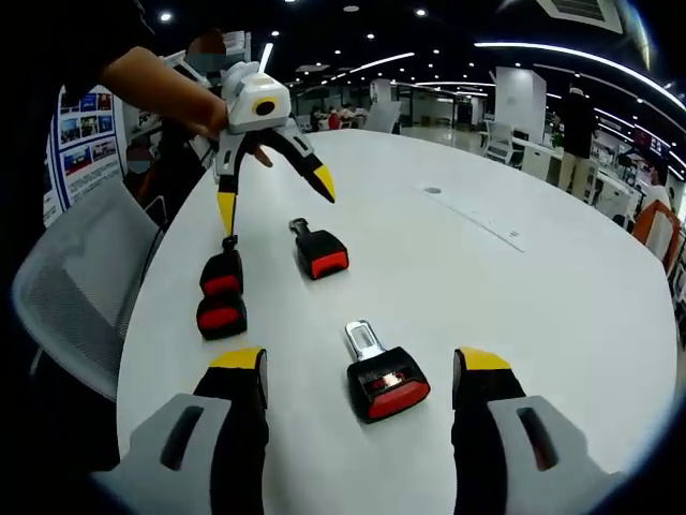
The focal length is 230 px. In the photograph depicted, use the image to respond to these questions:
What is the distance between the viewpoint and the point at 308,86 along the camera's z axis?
5.01 metres

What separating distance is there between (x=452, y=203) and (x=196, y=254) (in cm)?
49.0

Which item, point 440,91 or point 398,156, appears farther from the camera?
point 440,91

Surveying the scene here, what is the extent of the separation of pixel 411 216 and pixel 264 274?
25.8 cm

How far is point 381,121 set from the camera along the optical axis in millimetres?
1475

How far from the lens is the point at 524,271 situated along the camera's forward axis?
24.5cm

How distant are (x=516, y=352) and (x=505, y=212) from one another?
340 mm

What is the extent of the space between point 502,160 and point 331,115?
142.20 inches

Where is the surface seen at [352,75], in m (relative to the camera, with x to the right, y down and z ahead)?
(0.056, -4.836, 4.870)

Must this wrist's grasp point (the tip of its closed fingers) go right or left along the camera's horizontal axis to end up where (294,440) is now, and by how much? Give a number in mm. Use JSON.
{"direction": "left", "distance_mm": 44}

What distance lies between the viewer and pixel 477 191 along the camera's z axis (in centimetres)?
48.4

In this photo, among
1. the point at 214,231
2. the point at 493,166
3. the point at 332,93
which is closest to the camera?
the point at 214,231

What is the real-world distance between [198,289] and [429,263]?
0.30 metres

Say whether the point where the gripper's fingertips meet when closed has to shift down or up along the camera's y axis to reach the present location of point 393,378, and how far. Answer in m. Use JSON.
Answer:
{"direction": "down", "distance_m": 0.022}

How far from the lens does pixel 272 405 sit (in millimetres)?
140

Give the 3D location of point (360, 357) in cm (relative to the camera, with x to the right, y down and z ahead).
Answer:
(0.9, 8.6, 17.0)

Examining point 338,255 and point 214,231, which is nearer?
point 338,255

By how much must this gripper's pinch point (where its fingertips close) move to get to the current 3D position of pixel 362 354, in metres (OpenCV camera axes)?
(0.006, 0.022, 0.046)

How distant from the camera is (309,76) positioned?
479.9 centimetres

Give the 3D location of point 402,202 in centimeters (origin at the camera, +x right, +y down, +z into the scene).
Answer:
(10.4, -9.7, 43.3)

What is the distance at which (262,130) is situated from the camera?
250 mm

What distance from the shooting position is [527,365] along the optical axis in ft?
0.46

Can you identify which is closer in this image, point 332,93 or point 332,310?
point 332,310

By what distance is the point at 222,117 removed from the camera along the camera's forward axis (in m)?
0.22

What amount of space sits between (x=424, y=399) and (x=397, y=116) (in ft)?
5.34

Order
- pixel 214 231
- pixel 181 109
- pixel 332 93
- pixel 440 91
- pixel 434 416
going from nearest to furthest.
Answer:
pixel 434 416 → pixel 181 109 → pixel 214 231 → pixel 440 91 → pixel 332 93

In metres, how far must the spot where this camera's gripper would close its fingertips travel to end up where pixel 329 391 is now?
0.06
